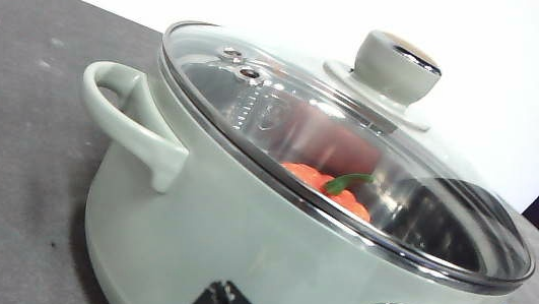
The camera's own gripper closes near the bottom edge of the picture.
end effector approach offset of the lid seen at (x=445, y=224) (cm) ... 18.1
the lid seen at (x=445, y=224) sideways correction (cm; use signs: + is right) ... 15.5
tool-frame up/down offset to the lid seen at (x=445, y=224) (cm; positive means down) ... 5.4
